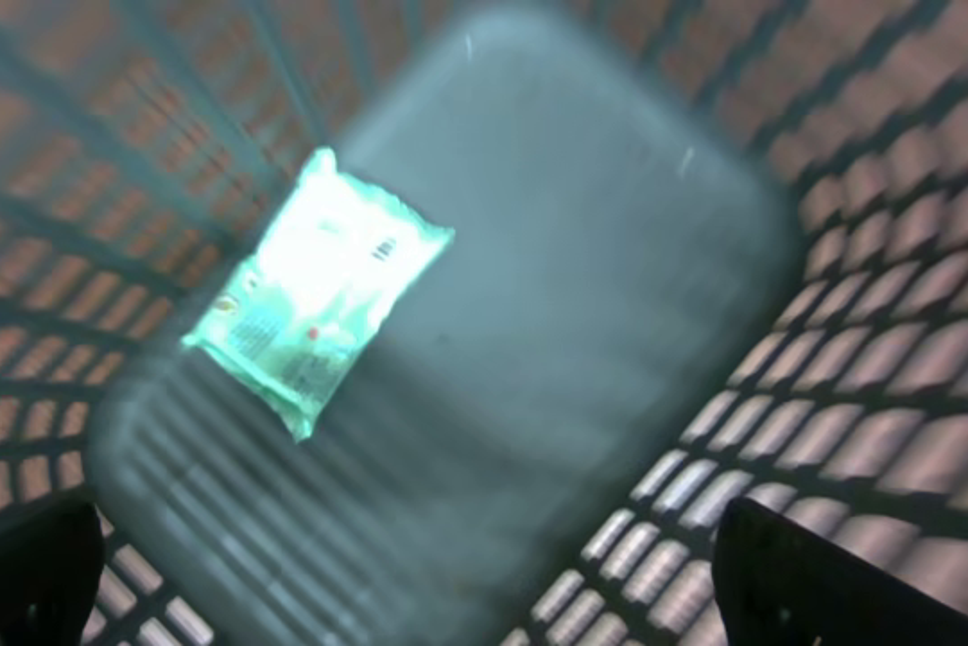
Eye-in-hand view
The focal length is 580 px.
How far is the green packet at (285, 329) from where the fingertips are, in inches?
I estimate 7.8in.
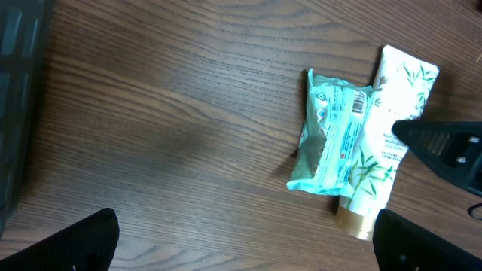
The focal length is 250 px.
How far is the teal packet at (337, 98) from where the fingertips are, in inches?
I estimate 7.4in.
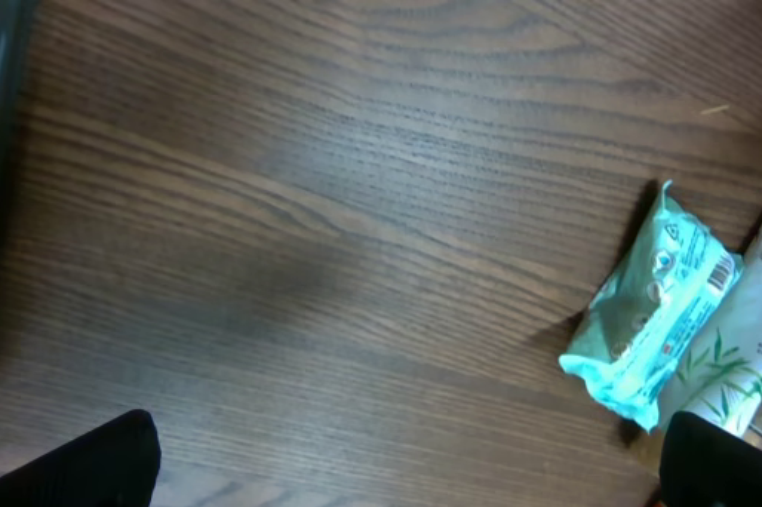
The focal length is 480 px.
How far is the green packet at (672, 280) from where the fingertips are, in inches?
I estimate 8.8in.
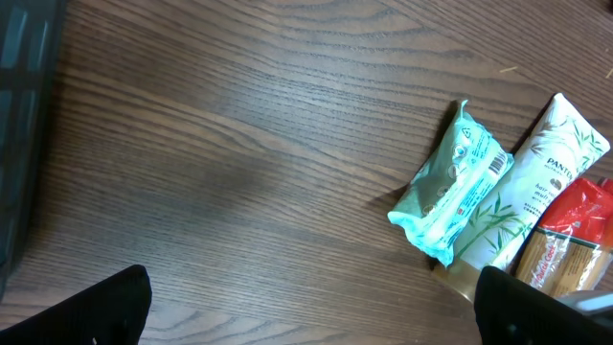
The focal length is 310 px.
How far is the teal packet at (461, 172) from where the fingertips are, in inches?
I estimate 8.4in.
